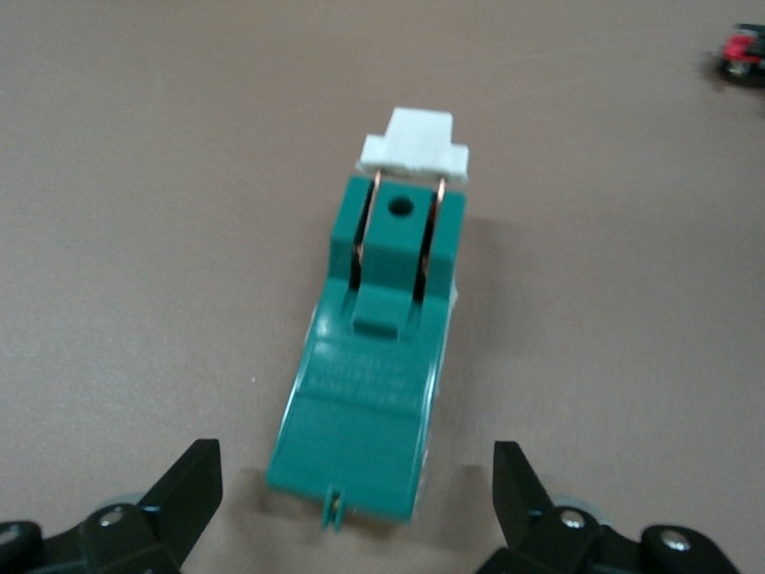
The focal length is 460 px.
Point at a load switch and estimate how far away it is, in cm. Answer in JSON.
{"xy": [375, 347], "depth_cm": 14.7}
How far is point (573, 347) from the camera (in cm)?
17.9
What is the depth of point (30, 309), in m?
0.19
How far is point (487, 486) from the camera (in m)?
0.15
